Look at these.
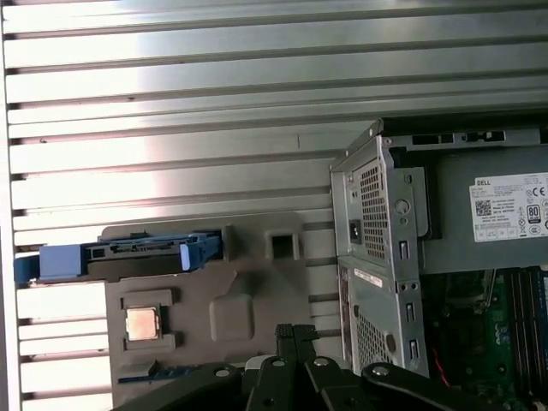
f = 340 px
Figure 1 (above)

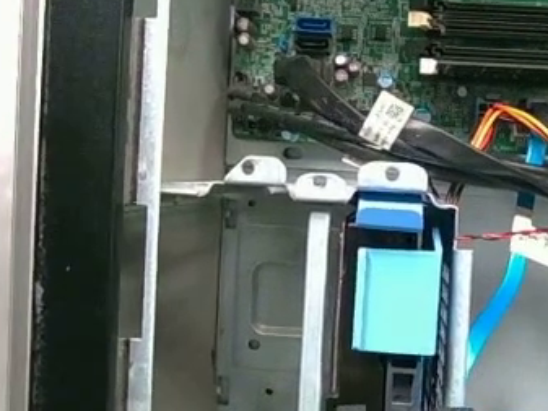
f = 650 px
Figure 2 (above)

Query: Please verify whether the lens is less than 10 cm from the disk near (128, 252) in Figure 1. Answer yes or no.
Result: no
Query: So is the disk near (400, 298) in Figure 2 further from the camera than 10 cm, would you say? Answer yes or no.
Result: yes
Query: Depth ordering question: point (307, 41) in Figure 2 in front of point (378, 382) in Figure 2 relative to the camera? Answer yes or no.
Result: no
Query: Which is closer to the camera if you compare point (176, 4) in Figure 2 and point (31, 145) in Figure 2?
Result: point (176, 4) in Figure 2
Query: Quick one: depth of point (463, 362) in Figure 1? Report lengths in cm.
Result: 35.8 cm
